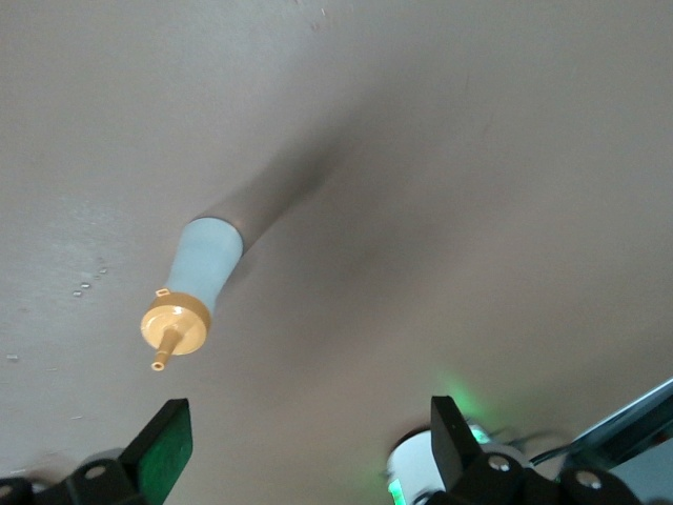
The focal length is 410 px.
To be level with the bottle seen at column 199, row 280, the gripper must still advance 21 centimeters.
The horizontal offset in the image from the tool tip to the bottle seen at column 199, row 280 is 11 centimeters to the left.
